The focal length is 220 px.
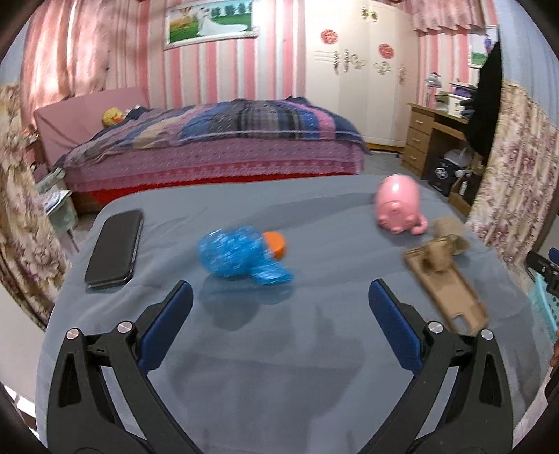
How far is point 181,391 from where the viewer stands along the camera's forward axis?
0.410ft

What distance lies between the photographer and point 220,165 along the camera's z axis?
112.2 centimetres

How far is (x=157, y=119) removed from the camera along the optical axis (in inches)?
57.68

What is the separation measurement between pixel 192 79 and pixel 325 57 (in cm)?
180.0

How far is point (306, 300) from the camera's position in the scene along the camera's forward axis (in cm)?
21.1

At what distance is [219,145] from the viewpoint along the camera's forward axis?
1.062 metres

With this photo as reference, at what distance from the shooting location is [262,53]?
2258mm

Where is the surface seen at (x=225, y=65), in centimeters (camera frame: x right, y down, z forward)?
(-73.1, -213.3, 231.1)

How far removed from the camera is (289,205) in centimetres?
34.4

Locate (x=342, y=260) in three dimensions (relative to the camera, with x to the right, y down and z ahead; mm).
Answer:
(79, 47, 259)

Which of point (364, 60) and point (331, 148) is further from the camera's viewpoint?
point (364, 60)

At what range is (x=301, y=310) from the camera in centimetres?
20.1

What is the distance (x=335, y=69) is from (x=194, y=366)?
271.1 centimetres

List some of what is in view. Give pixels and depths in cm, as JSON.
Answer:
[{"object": "flattened paper cup", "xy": [449, 232], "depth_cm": 24.5}, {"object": "tan phone case", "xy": [451, 293], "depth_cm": 19.7}, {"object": "pink pig-shaped mug", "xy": [398, 208], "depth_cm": 27.6}, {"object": "bed", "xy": [216, 147], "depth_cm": 106.5}, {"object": "grey table", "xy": [280, 367], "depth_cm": 15.3}, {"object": "orange cap", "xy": [276, 244], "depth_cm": 26.8}]

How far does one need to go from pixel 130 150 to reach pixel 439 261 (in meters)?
1.399

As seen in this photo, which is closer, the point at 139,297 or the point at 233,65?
the point at 139,297

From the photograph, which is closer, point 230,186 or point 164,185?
point 230,186

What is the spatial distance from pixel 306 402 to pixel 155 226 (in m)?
0.312
